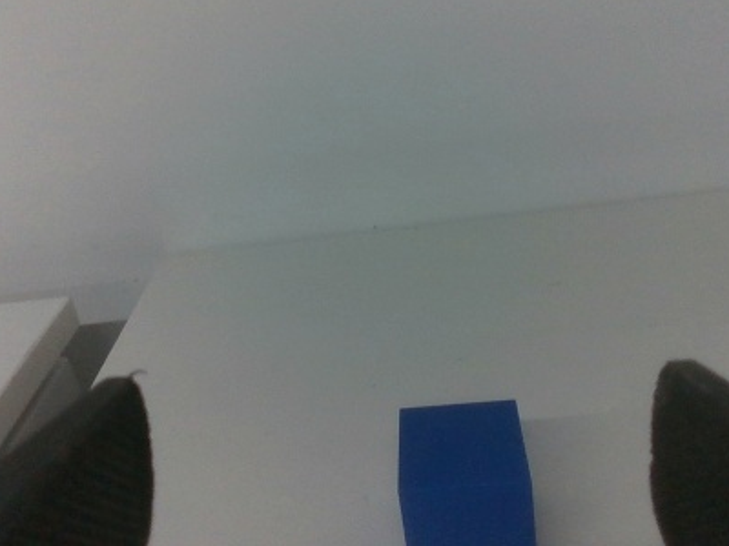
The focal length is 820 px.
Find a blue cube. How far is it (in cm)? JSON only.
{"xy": [463, 472], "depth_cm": 31.7}
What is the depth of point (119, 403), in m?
0.107
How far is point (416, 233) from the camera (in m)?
0.630
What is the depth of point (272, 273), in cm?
60.4
